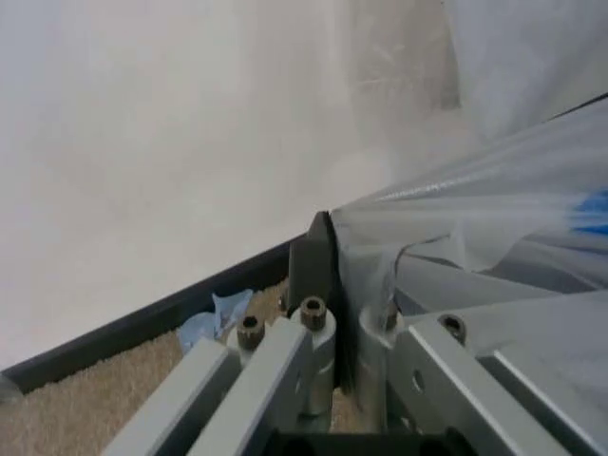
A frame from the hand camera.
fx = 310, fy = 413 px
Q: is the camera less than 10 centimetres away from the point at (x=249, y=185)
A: No.
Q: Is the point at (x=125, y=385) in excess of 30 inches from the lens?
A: No.
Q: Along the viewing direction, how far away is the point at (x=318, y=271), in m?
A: 0.107 metres.
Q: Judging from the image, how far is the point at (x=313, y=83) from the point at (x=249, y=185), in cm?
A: 9.8 centimetres.
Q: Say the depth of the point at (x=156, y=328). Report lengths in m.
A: 0.401 metres.
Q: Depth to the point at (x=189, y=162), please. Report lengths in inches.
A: 10.7 inches.
